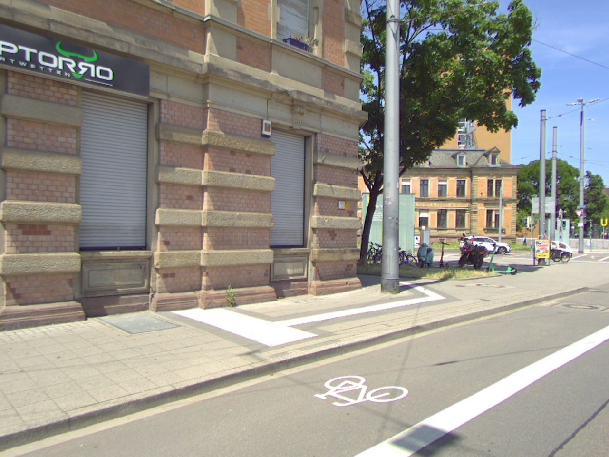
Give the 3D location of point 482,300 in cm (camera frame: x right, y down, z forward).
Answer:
(374, 148, 1050)

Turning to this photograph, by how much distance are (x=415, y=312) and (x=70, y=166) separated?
20.1 feet

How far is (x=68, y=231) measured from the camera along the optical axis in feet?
21.1

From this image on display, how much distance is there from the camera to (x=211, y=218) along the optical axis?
8047mm

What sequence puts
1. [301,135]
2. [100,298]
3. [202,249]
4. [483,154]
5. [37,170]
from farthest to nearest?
1. [483,154]
2. [301,135]
3. [202,249]
4. [100,298]
5. [37,170]

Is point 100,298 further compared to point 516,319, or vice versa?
point 516,319

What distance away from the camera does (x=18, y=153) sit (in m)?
5.86

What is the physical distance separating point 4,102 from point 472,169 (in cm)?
7033

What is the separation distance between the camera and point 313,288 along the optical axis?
10.1 metres

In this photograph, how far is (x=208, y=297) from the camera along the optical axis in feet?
26.1

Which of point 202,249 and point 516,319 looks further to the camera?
point 516,319

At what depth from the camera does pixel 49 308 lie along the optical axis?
241 inches

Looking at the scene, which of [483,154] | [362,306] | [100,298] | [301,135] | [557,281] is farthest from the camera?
[483,154]

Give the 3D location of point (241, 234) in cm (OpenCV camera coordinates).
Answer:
(-118, 11, 865)

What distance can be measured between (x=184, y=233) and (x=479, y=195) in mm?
67230

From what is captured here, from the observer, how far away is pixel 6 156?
577 cm

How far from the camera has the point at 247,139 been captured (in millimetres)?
8659

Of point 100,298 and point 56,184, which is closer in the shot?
point 56,184

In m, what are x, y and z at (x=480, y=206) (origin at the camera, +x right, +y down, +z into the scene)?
(24.52, -2.99, 69.58)

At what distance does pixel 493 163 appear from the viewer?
69.8 m

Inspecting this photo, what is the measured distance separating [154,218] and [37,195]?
1879 mm

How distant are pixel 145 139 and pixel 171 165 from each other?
62 centimetres

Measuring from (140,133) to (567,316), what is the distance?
8448mm
